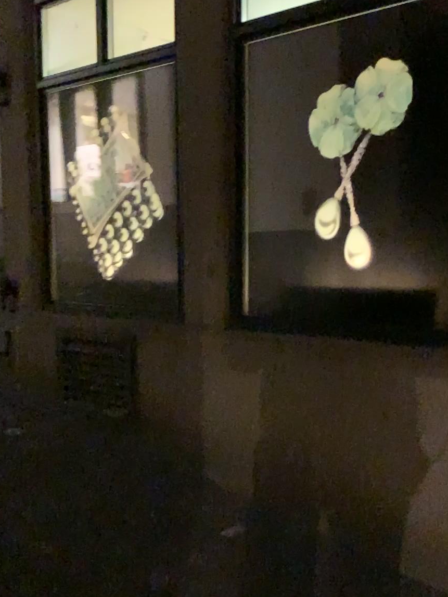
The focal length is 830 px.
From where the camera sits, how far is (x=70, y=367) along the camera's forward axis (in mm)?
4230

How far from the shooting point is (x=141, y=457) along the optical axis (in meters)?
3.72

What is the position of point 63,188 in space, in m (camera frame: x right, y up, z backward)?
(-0.85, 0.58, -4.45)

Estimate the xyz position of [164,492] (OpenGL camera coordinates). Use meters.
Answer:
(-0.24, -0.79, -3.35)

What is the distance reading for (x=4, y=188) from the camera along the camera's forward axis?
4.81 metres

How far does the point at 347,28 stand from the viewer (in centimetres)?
309

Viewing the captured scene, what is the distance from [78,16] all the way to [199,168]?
1231 millimetres

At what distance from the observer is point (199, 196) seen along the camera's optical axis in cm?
350

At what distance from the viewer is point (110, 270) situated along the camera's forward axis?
4115 mm

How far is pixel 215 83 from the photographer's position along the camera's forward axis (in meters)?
3.41

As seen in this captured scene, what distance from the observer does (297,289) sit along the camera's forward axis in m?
3.17

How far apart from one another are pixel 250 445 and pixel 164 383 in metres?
0.57

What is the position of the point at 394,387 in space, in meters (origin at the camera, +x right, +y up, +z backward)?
(0.58, -0.30, -2.75)

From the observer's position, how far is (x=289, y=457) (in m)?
3.11
